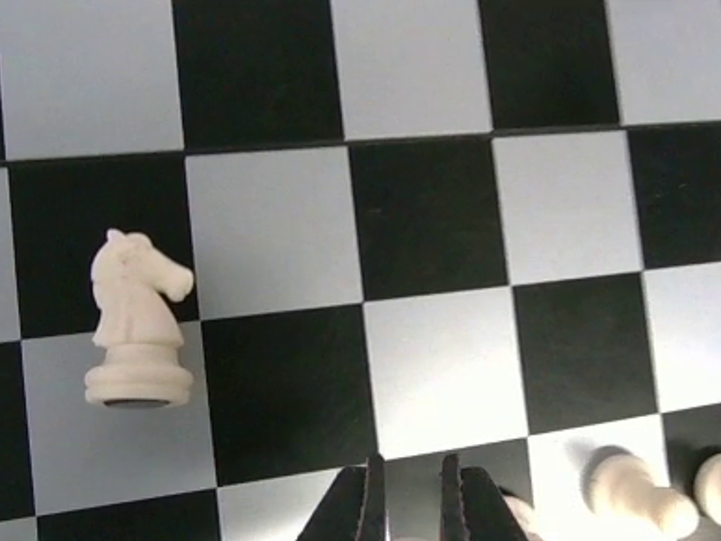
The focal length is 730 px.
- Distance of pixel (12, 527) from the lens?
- 13.4 cm
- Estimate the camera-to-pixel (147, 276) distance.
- 13.3 cm
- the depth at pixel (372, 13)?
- 15.0 cm
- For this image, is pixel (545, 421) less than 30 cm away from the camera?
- Yes
